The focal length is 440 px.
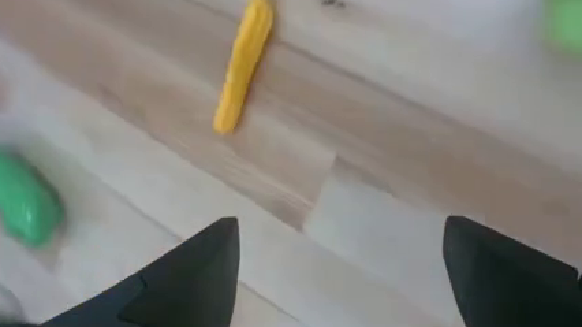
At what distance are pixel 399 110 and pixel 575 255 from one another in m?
0.087

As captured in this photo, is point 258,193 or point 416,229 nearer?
point 416,229

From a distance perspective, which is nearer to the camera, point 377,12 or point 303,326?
point 377,12

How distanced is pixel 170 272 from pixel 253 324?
178 mm

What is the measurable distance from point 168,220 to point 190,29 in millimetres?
106

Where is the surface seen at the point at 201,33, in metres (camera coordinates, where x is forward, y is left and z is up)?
(0.222, 0.045, 0.065)

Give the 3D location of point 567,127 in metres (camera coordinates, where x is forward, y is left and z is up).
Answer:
(0.159, -0.101, 0.013)

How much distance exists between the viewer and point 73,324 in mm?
59

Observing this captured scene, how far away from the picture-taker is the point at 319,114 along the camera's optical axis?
201 millimetres

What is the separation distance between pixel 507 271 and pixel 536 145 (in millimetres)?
106

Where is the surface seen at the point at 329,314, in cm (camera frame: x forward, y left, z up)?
(21.7, -1.9, -7.3)

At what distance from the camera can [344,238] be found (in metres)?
0.206

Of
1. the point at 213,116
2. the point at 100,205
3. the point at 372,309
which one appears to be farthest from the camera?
the point at 100,205

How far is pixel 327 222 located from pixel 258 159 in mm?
45

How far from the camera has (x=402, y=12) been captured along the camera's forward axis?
17.7cm

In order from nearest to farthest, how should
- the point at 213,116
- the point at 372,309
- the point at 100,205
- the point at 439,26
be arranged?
the point at 439,26 → the point at 372,309 → the point at 213,116 → the point at 100,205

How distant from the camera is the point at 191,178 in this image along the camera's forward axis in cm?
24.1

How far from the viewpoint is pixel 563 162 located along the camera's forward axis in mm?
161

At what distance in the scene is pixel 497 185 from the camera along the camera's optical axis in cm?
17.3

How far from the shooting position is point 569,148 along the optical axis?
0.159m

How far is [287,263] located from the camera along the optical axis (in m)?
0.223

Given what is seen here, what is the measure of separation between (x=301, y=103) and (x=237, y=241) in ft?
0.378

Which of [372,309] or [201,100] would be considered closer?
[372,309]
